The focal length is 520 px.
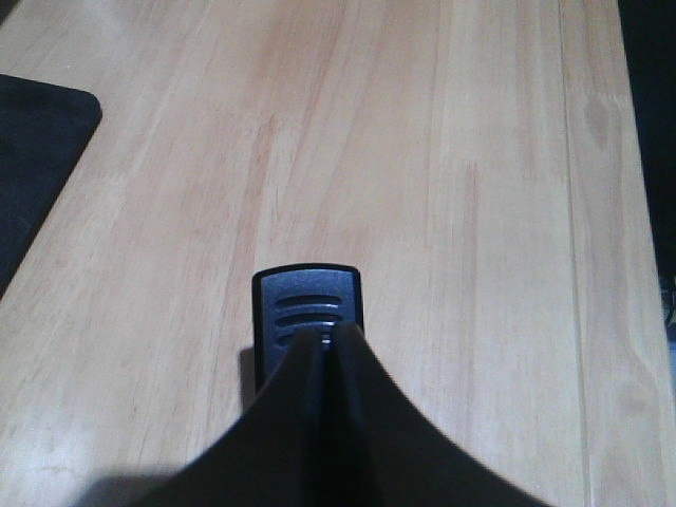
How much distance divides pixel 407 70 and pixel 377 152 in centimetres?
7.5

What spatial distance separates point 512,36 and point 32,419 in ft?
1.184

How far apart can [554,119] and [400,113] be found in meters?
0.093

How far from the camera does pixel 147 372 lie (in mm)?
235

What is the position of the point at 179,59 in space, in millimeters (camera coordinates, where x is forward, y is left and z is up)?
(340, 95, 114)

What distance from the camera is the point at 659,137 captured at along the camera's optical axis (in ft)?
0.991

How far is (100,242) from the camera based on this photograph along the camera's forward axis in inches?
10.51

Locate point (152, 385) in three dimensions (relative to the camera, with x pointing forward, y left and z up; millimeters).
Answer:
(232, 76, -68)

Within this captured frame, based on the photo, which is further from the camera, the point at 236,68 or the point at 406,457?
the point at 236,68

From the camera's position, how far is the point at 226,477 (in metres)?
0.062

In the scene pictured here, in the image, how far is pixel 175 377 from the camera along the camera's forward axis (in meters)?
0.234

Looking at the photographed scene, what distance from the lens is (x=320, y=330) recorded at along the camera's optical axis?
117mm

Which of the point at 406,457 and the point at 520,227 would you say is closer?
the point at 406,457

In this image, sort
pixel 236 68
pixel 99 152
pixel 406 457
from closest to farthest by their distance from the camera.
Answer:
pixel 406 457 → pixel 99 152 → pixel 236 68

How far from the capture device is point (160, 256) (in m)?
0.263

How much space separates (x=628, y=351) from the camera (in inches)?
9.39

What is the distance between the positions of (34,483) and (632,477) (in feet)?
0.800

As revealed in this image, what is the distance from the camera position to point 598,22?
0.367 m

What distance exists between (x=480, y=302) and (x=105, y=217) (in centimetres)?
19.7

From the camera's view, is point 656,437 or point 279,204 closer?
point 656,437

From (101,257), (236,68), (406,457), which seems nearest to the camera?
(406,457)

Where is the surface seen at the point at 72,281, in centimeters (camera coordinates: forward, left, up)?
(25.6, 12.4, -2.4)

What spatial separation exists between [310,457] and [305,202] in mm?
216
